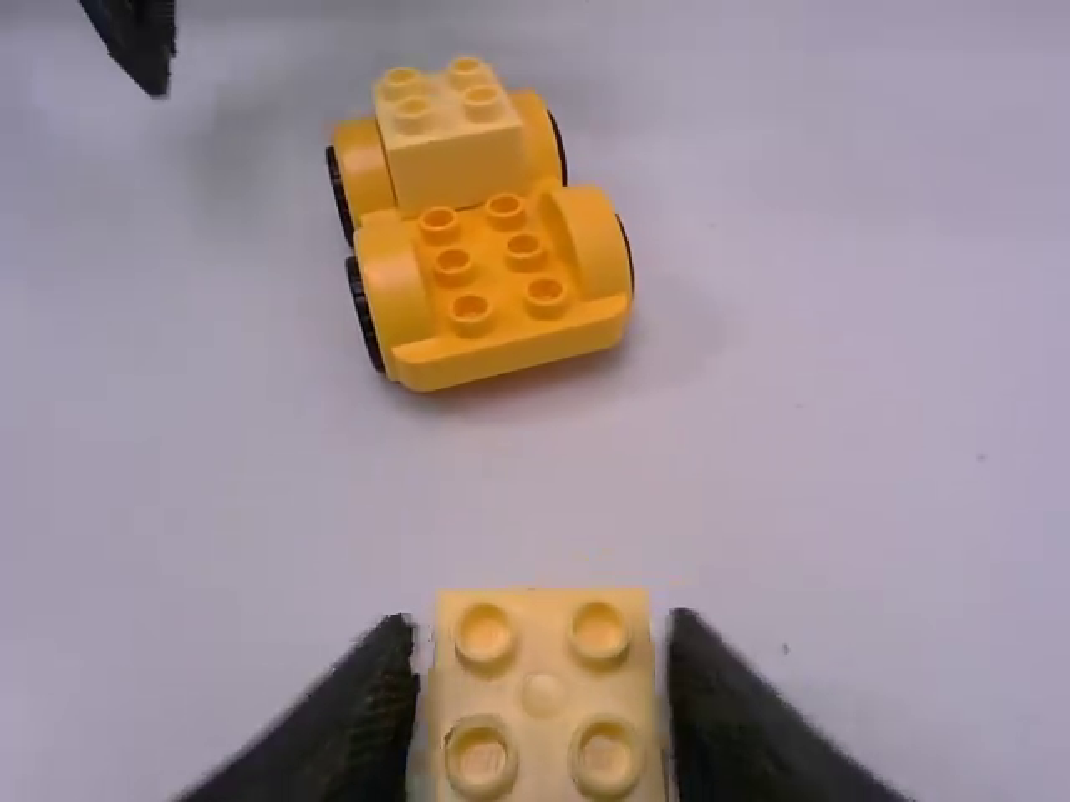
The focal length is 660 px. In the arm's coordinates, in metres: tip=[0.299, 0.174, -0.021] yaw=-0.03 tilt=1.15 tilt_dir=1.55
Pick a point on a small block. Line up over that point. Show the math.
Small block: at (544, 736)
Going straight down, the gripper lands at: (542, 651)
Gap right in the image ≈ -0.001 m
Gap up in the image ≈ -0.011 m
Image right, in the arm's axes = (cos(yaw), sin(yaw)) = (cos(-0.03), sin(-0.03)) = (1.000, -0.030)
Image up, in the arm's axes = (-sin(yaw), cos(yaw)) = (0.030, 1.000)
Move = gap right × image right + gap up × image up = -0.001 × (1.000, -0.030) + (-0.011) × (0.030, 1.000) = (-0.001, -0.011) m
Target = tip + move = (0.299, 0.174) + (-0.001, -0.011) = (0.298, 0.163) m
Length of the move = √((-0.001)² + (-0.011)²) = 0.011 m
Already lined up (within 0.02 m)? 0.011 < 0.02, so yes
